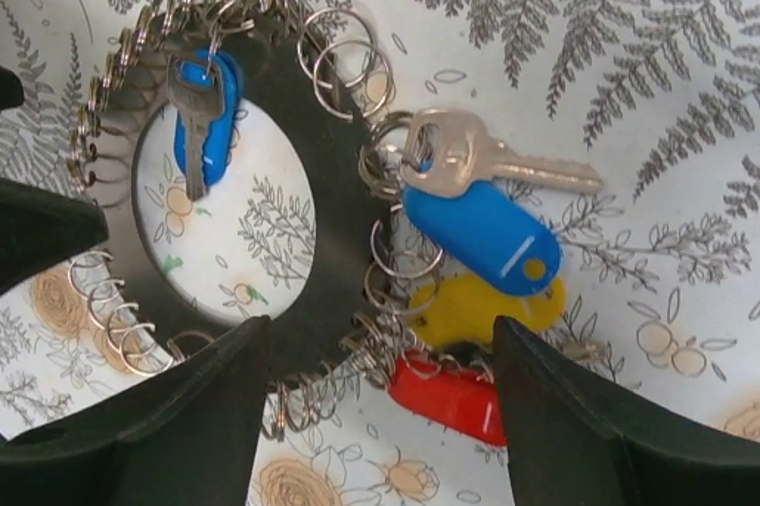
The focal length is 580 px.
### If a robot told to pick up whichever of the blue tag @ <481, 229> or the silver key @ <199, 104> is on the left grabbed the wrong one, which did it grab?
The blue tag.

### If the image's left-right axis were kept as is, which side of the silver key @ <199, 104> would the blue tag @ <481, 229> be on: right or left?
Right.

